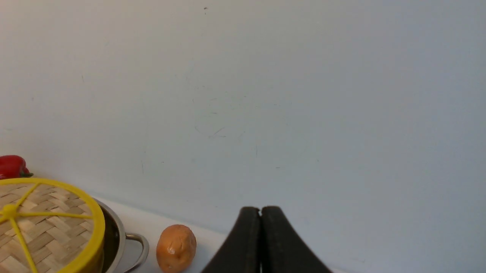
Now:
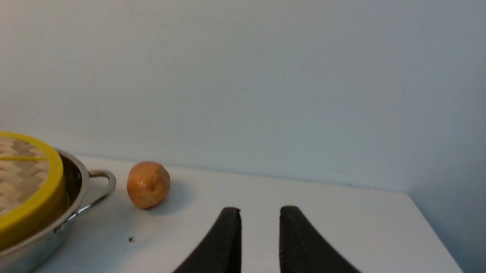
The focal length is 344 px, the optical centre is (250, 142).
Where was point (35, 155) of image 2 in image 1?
[83, 213]
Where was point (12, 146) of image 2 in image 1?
[65, 200]
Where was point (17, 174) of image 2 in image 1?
[66, 233]
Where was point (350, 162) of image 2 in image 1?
[372, 256]
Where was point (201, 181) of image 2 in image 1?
hidden
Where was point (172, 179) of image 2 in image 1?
[198, 244]
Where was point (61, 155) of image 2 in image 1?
[104, 212]
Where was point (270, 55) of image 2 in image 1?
[308, 144]
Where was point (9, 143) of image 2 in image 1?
[63, 197]
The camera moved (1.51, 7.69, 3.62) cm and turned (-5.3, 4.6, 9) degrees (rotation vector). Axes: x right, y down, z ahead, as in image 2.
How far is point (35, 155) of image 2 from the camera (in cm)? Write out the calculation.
Same point in image 1: (83, 213)
Lens distortion: small
With the camera's turn undone = (83, 213) rotated by (5.3, -4.6, -9) degrees = (62, 211)
Parallax in y = 211 − 155 = 56 px
Pixels from centre = 211 − 142 = 69 px
Depth = (focal length × move down − pixels from centre × move ahead) / parallax = (344 × 7.69 − 69 × 3.62) / 56 = (2645.36 − 249.78) / 56 = 2395.58 / 56 = 42.8 cm
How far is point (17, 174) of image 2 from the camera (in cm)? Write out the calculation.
Same point in image 1: (66, 233)
Lens distortion: small
With the camera's turn undone = (66, 233) rotated by (5.3, -4.6, -9) degrees = (49, 233)
Parallax in y = 233 − 174 = 59 px
Pixels from centre = 233 − 142 = 91 px
Depth = (focal length × move down − pixels from centre × move ahead) / parallax = (344 × 7.69 − 91 × 3.62) / 59 = (2645.36 − 329.42) / 59 = 2315.94 / 59 = 39.3 cm
